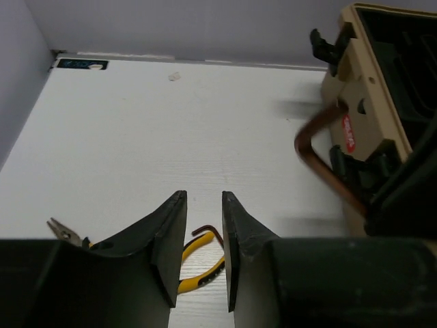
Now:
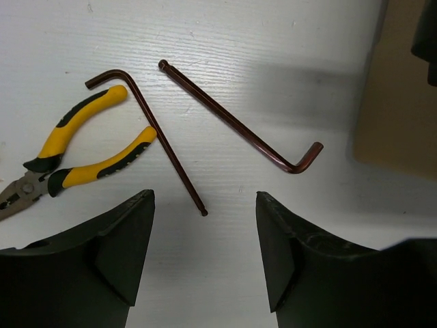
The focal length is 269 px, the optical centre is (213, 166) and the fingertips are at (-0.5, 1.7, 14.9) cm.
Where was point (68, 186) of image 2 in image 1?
[181, 291]
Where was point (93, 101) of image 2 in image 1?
[196, 240]
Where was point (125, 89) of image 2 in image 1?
[212, 235]
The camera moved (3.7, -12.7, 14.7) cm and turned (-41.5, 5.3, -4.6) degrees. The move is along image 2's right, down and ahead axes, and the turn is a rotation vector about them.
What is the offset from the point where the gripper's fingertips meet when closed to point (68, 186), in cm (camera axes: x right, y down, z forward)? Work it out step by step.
In image 1: (181, 291)
Lens distortion: small
With the camera's turn undone = (181, 291) rotated by (41.5, -5.3, 4.6) degrees = (155, 82)
Parallax in y = 82 - 186 = -104 px
Pixels from centre = 82 - 166 = -84 px
Depth = (focal length × move down - pixels from centre × move ahead) / parallax = (269 × (-12.7) - (-84) × 14.7) / (-104) = (-3416.3 - (-1234.8)) / (-104) = -2181.5 / (-104) = 21.0 cm
Right of the camera = (x - centre x) × depth / focal length = (68 - 213) × 21.0 / 269 = -11.3 cm
Down from the camera = (y - centre y) × depth / focal length = (186 - 166) × 21.0 / 269 = 1.6 cm
Offset = (right, down, depth) - fingertips = (-11.3, 1.6, 21.0) - (-0.5, 1.7, 14.9) = (-10.8, -0.1, 6.1) cm
Is that point where the fingertips would close? no
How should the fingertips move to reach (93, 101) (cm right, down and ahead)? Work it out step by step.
In image 1: (196, 240)
Lens distortion: small
With the camera's turn undone = (196, 240) rotated by (41.5, -5.3, 4.6) degrees = (170, 31)
Parallax in x = 170 - 93 = 77 px
Pixels from centre = 170 - 213 = -43 px
Depth = (focal length × move right - pixels from centre × move ahead) / parallax = (269 × 3.7 - (-43) × 14.7) / 77 = (995.3 - (-632.1)) / 77 = 1627.4 / 77 = 21.1 cm
Right of the camera ≈ -9.6 cm
Down from the camera ≈ -5.2 cm
Offset = (right, down, depth) - fingertips = (-9.6, -5.2, 21.1) - (-0.5, 1.7, 14.9) = (-9.1, -6.9, 6.2) cm
Is that point where the fingertips would close? no
